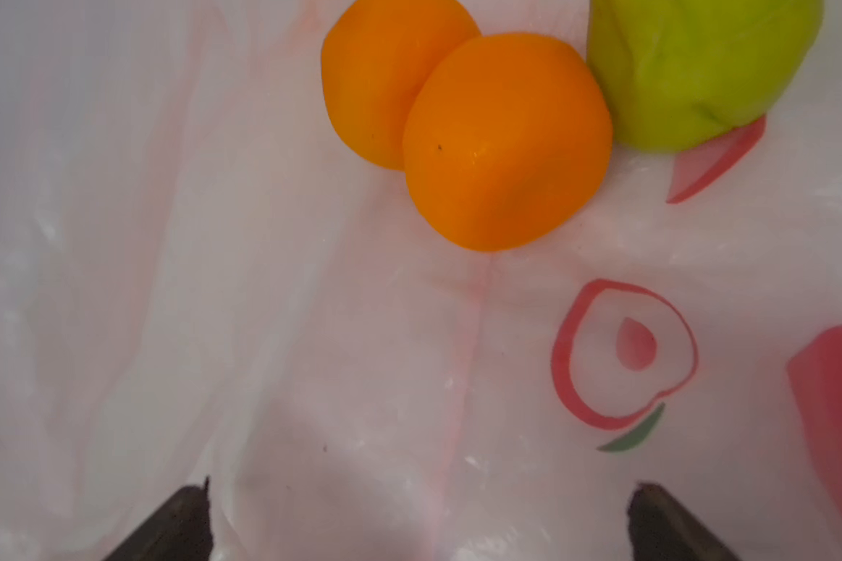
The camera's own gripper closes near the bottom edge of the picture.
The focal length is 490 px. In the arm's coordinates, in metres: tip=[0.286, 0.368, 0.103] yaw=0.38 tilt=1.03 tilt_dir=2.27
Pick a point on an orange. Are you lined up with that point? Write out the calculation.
Orange: pixel (507, 136)
Where the gripper would land if it went straight down: (533, 518)
Offset right in the picture ≈ 0.017 m, ignoring height (the point only appears left of the landing spot because of the viewpoint)
Offset up in the picture ≈ 0.102 m
Picture right, in the arm's axes = (cos(yaw), sin(yaw)) = (cos(0.38), sin(0.38)) = (0.929, 0.371)
Picture up, in the arm's axes = (-sin(yaw), cos(yaw)) = (-0.371, 0.929)
Move = offset right × picture right + offset up × picture up = 0.017 × (0.929, 0.371) + 0.102 × (-0.371, 0.929) = (-0.022, 0.101) m
Target = tip + move = (0.286, 0.368) + (-0.022, 0.101) = (0.264, 0.469) m
Length of the move = √((-0.022)² + 0.101²) = 0.103 m
Lined up (within 0.02 m)? 0.103 ≥ 0.02, so no
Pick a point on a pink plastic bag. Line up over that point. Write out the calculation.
Pink plastic bag: pixel (835, 250)
Where the gripper would land if it went straight down: (533, 518)
Offset right in the picture ≈ 0.103 m
Offset up in the picture ≈ 0.070 m
Picture right, in the arm's axes = (cos(yaw), sin(yaw)) = (cos(0.38), sin(0.38)) = (0.929, 0.371)
Picture up, in the arm's axes = (-sin(yaw), cos(yaw)) = (-0.371, 0.929)
Move = offset right × picture right + offset up × picture up = 0.103 × (0.929, 0.371) + 0.070 × (-0.371, 0.929) = (0.070, 0.103) m
Target = tip + move = (0.286, 0.368) + (0.070, 0.103) = (0.356, 0.471) m
Length of the move = √(0.070² + 0.103²) = 0.125 m
Lined up before moving (within 0.02 m)? 0.125 ≥ 0.02, so no
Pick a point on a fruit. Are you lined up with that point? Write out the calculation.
Fruit: pixel (704, 18)
Where the gripper would land if it went straight down: (533, 518)
Offset right in the picture ≈ 0.079 m
Offset up in the picture ≈ 0.125 m
Picture right, in the arm's axes = (cos(yaw), sin(yaw)) = (cos(0.38), sin(0.38)) = (0.929, 0.371)
Picture up, in the arm's axes = (-sin(yaw), cos(yaw)) = (-0.371, 0.929)
Move = offset right × picture right + offset up × picture up = 0.079 × (0.929, 0.371) + 0.125 × (-0.371, 0.929) = (0.027, 0.145) m
Target = tip + move = (0.286, 0.368) + (0.027, 0.145) = (0.313, 0.513) m
Length of the move = √(0.027² + 0.145²) = 0.147 m
Lined up (within 0.02 m)? 0.147 ≥ 0.02, so no
